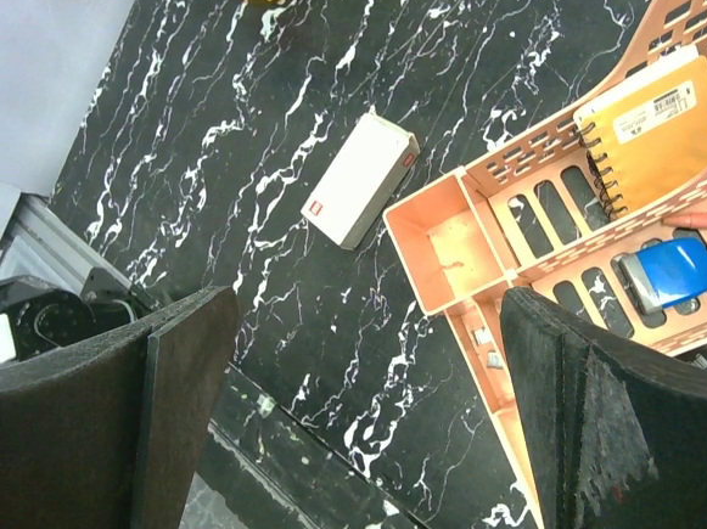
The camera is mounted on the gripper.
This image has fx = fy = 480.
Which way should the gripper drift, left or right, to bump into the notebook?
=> right
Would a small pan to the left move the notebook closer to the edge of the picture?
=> yes
